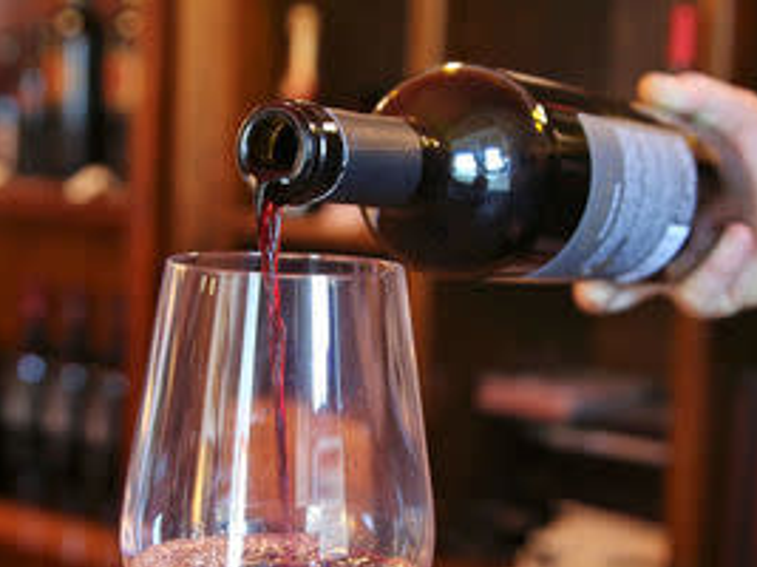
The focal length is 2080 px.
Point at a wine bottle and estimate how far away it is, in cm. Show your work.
Pixel: (506, 177)
Edges: (239, 143), (744, 205)
Size in pixels = sqrt((744 - 239)**2 + (205 - 143)**2) = 509 px
Actual size ~ 24.0 cm
Depth = focal length * actual size / size in pixels = 2080 * 24.0 / 509 = 98.1 cm
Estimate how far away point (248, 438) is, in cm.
78.0
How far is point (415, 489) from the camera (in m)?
0.800
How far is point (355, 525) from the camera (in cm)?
79.2
